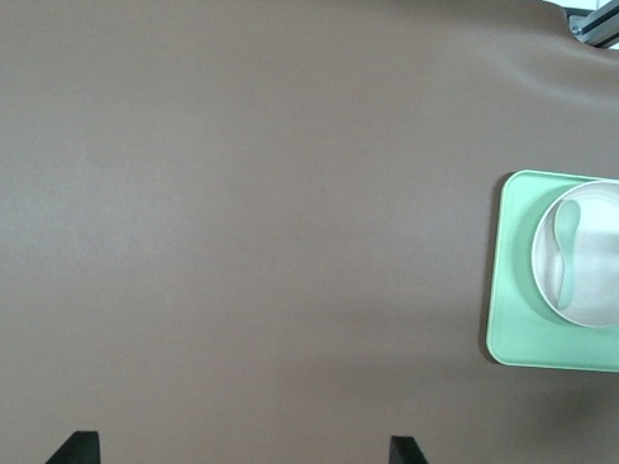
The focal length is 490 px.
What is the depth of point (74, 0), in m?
0.606
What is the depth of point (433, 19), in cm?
64.7
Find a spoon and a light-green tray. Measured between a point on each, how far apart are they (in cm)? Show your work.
Spoon: pixel (568, 213), depth: about 65.6 cm
Light-green tray: pixel (527, 335), depth: about 67.0 cm
Difference in the image plane: about 17.4 cm
Depth difference = 67.0 - 65.6 = 1.4 cm
Distance = sqrt(difference in the image plane^2 + depth difference^2) = sqrt(17.4^2 + 1.4^2) = 17.5 cm
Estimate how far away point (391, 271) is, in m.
0.657
